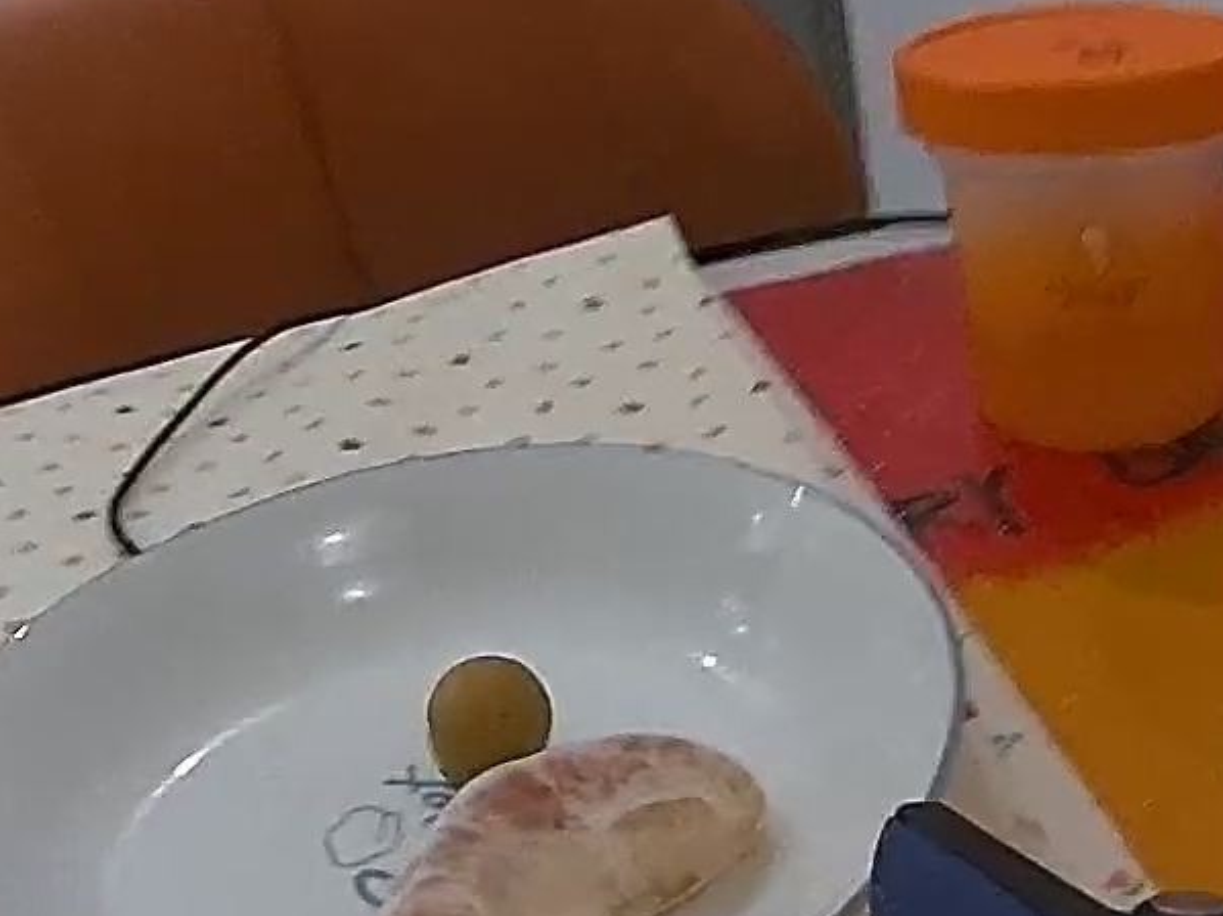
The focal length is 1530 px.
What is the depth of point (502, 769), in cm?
27.3
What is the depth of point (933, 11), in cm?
147.3
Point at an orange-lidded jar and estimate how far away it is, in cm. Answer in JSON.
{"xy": [1078, 125], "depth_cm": 34.0}
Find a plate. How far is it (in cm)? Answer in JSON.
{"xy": [180, 790], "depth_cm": 32.2}
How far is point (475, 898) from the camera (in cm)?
24.9
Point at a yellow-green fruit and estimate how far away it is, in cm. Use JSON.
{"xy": [487, 716], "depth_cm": 29.5}
